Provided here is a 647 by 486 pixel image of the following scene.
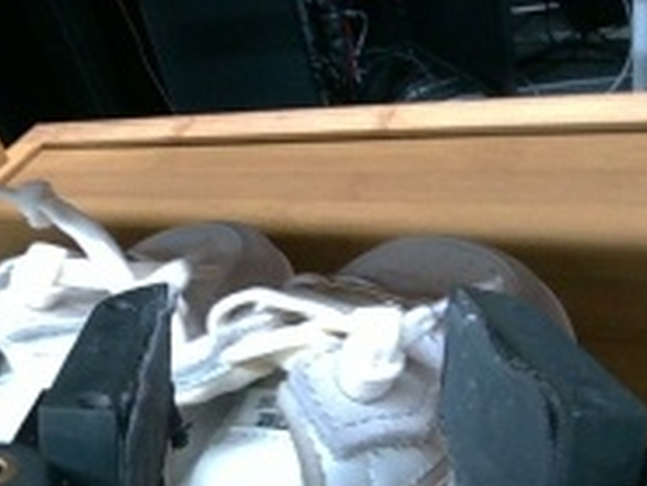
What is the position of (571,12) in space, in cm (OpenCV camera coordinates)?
(61.7, -57.7, 202.9)

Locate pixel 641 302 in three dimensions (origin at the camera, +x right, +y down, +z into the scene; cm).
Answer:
(8.3, 1.6, 20.9)

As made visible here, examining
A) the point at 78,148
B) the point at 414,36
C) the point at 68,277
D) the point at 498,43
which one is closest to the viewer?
the point at 68,277

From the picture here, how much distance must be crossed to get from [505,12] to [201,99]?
678 millimetres

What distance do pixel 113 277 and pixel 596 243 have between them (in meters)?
0.156

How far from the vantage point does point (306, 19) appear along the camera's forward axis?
1.788 m

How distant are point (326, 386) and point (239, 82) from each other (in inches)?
65.56

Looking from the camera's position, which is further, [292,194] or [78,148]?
[78,148]

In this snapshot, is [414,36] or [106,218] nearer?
[106,218]

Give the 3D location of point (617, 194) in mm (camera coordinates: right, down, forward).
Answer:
(91, -15, 249)

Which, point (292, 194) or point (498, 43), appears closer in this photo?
point (292, 194)

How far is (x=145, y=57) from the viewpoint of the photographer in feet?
5.309

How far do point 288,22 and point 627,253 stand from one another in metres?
1.539

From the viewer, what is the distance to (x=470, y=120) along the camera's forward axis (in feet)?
0.991

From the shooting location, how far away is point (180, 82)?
1.669 meters

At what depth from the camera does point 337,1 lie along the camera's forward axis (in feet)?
6.365

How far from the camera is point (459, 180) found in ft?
0.908

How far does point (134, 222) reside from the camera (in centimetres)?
30.8

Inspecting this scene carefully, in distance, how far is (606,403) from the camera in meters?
0.071

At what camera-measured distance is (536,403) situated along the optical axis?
2.96 inches

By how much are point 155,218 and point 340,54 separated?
167.6 centimetres

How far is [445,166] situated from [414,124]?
3.1 cm

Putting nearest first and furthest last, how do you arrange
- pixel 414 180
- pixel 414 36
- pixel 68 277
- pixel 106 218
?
pixel 68 277 < pixel 414 180 < pixel 106 218 < pixel 414 36
